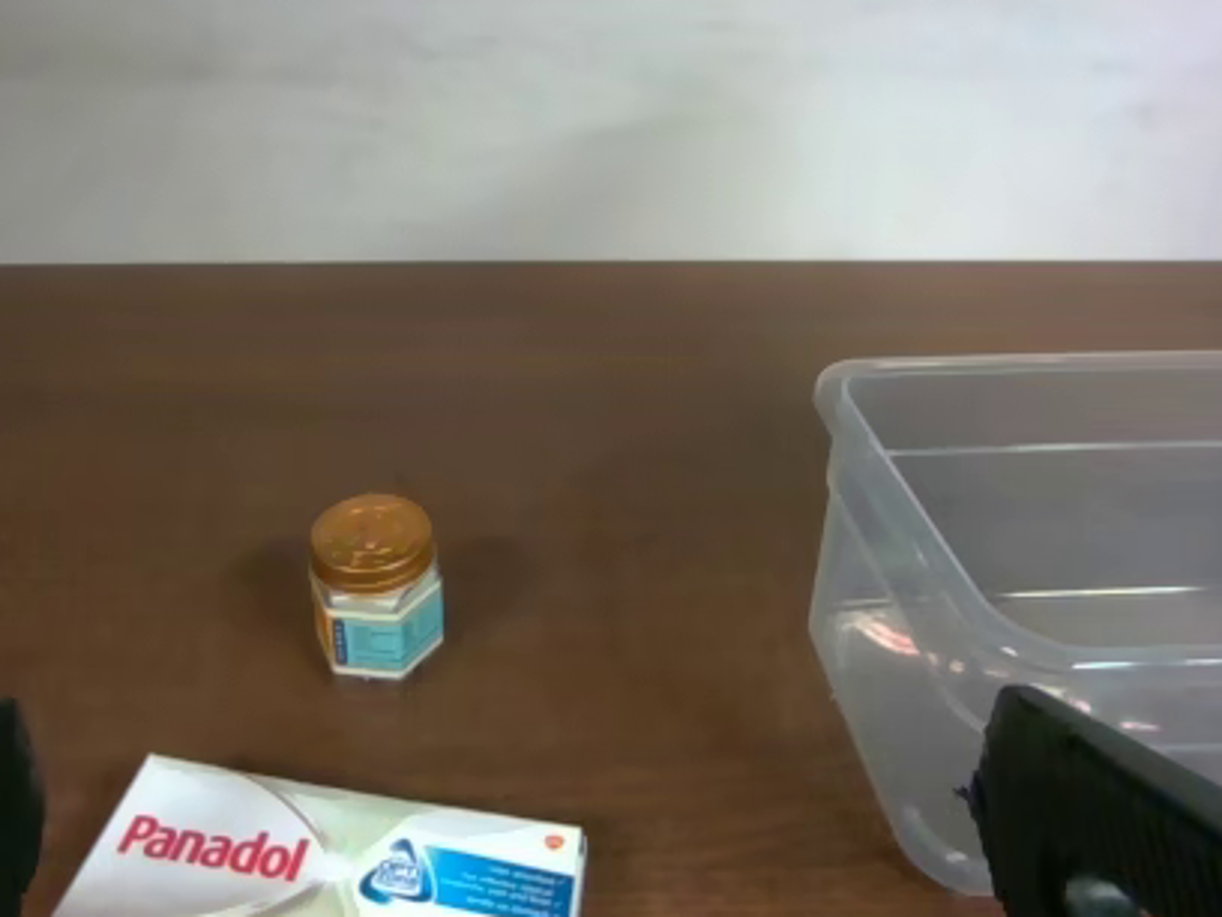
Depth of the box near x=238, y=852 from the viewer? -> 23.8 cm
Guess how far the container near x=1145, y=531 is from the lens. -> 35.1 cm
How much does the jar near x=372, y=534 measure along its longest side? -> 6.0 cm
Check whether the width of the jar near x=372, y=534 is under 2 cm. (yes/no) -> no
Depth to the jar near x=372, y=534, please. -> 30.9 cm
